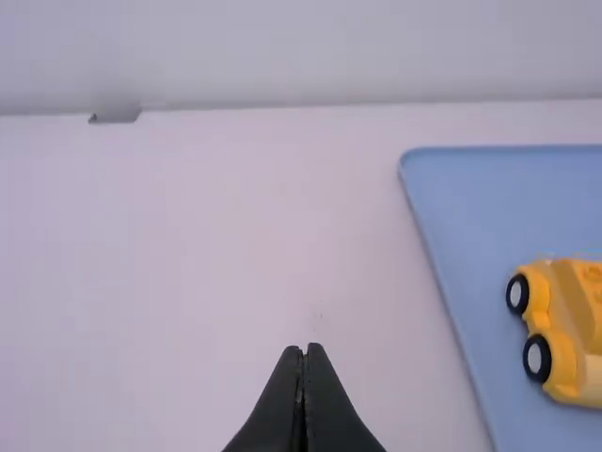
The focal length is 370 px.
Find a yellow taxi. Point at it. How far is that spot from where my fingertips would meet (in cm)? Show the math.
Where the fingertips would meet: pixel (304, 365), depth ≈ 9.5 cm
Yellow taxi: pixel (564, 325), depth ≈ 21.3 cm
Ahead = object depth - fingertip depth = 21.3 - 9.5 = 11.8 cm
Right of the fingertips ≈ 15.3 cm
Down from the fingertips ≈ 2.1 cm
Straight-line distance = √(ahead² + right² + down²) = √(11.8² + 15.3² + 2.1²) = 19.4 cm
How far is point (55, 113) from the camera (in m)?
0.539
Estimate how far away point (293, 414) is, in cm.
6.3
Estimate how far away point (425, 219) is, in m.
0.335
